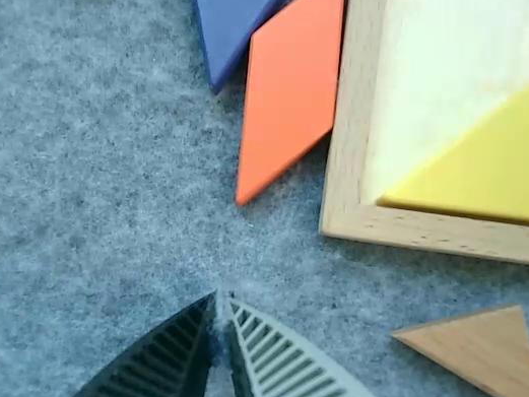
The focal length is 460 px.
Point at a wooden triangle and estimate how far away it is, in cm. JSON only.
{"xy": [480, 349], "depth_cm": 11.8}
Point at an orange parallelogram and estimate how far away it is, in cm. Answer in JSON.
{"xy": [292, 90], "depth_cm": 12.4}
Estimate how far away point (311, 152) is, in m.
0.132
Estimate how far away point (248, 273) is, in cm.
13.1
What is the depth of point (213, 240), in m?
0.132
